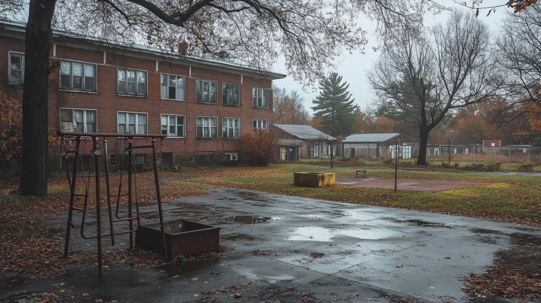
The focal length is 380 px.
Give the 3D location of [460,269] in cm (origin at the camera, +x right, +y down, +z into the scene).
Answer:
(290, 181, 584)

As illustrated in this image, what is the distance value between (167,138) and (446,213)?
2442 centimetres

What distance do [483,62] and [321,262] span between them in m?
37.3

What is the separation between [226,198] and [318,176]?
552cm

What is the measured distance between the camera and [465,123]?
3095 inches

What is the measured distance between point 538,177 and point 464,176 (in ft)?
14.3

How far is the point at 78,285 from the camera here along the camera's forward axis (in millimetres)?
5027

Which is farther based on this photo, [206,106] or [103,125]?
[206,106]

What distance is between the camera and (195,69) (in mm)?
33406

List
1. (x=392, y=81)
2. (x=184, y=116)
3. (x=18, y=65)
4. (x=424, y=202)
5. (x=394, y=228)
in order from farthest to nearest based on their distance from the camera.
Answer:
(x=392, y=81) > (x=184, y=116) > (x=18, y=65) > (x=424, y=202) > (x=394, y=228)

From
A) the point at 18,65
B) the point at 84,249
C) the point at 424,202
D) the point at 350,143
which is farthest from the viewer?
the point at 350,143

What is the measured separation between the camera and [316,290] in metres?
4.88

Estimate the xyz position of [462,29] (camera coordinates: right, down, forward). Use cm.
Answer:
(1864, -1182, 3706)

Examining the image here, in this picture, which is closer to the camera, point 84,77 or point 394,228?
point 394,228

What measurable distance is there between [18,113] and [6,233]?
15870 millimetres

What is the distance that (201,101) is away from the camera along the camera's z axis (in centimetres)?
3422

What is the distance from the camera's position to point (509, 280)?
533 centimetres

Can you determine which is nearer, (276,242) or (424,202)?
(276,242)

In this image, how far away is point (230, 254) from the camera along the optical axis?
657 centimetres

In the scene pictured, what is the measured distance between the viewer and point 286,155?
162 feet

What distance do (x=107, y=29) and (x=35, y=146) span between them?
5347 mm

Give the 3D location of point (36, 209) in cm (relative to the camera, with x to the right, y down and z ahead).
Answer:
(-694, 173, 1134)

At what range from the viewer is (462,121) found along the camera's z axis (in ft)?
261
